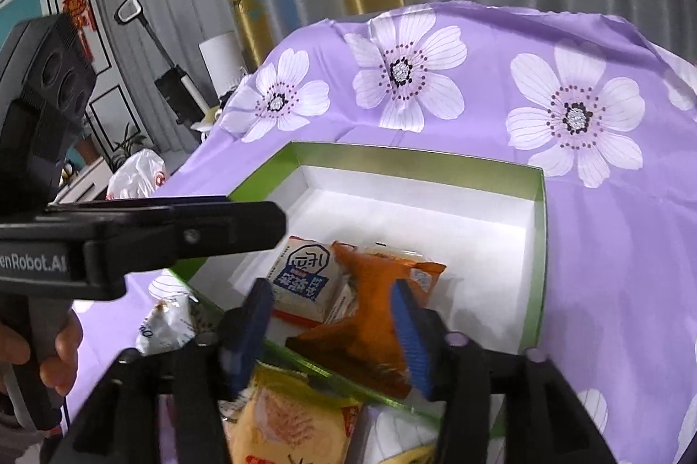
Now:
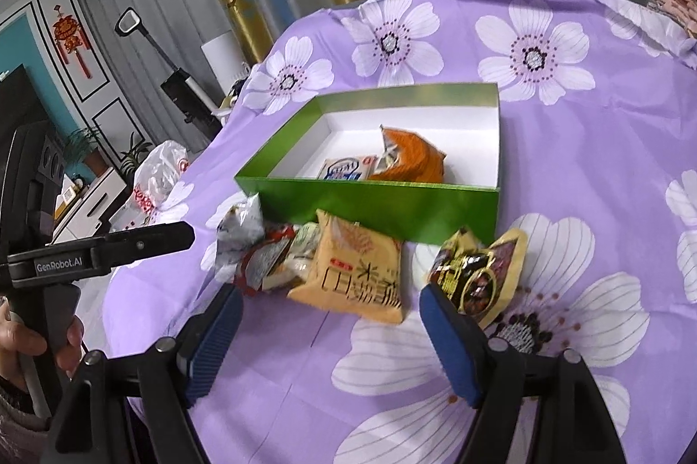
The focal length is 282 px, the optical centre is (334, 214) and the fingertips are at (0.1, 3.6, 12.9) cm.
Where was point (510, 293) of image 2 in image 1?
out of view
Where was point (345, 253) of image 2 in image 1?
[269, 447]
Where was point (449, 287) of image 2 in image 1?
out of view
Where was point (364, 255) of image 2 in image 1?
[296, 448]
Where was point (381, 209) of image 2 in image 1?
[332, 376]
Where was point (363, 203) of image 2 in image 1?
[307, 370]
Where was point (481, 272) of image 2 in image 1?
out of view
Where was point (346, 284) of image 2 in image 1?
out of view
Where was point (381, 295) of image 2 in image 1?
out of view
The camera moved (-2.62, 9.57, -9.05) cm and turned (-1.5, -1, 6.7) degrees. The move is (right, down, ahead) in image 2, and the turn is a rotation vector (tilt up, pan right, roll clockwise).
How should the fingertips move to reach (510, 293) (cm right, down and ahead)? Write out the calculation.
Same point in image 1: out of view, so can't triangulate
Estimated depth ≈ 14.2 cm
Right of the camera ≈ 10.7 cm
Down from the camera ≈ 4.9 cm
Offset = (right, down, depth) − fingertips = (10.7, 4.9, 14.2) − (0.1, 3.6, 12.9) = (10.6, 1.3, 1.3) cm
Between the fingers? no
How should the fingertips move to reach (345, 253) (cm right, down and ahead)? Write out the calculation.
Same point in image 1: (269, 447)
Lens distortion: too large to triangulate
Estimated depth ≈ 20.3 cm
Right of the camera = (x − centre x) × depth ÷ focal length = (345 − 334) × 20.3 ÷ 282 = 0.8 cm
Down from the camera = (y − centre y) × depth ÷ focal length = (253 − 214) × 20.3 ÷ 282 = 2.8 cm
Offset = (right, down, depth) − fingertips = (0.8, 2.8, 20.3) − (0.1, 3.6, 12.9) = (0.7, -0.8, 7.4) cm
Between the fingers? no
